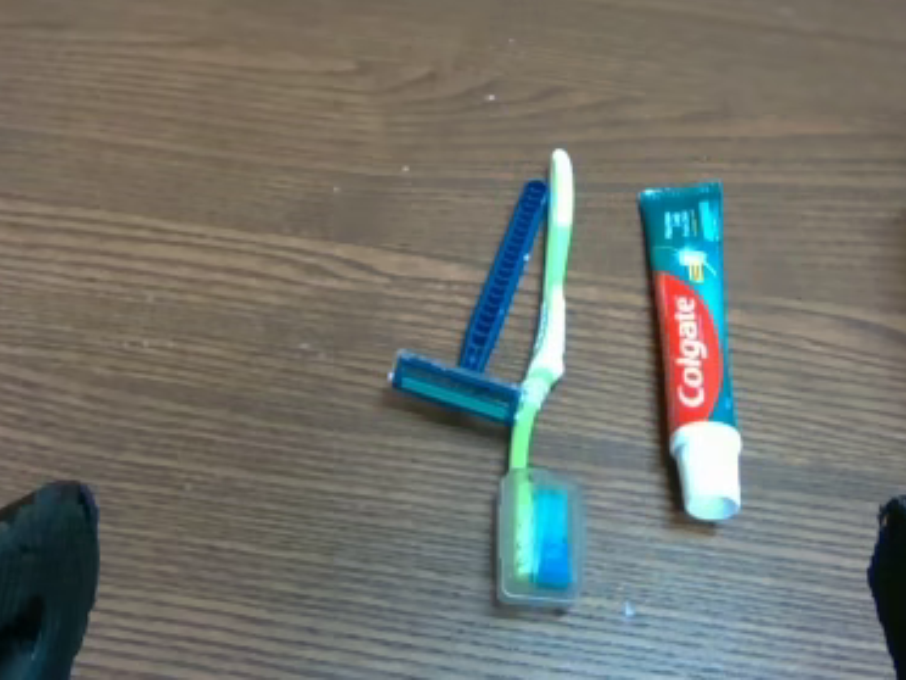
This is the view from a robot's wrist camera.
1. How much distance separates the camera from the toothpaste, in centimeters? Round it.
32
2. Width across the toothpaste, please. I need it in centimeters. Round it.
2
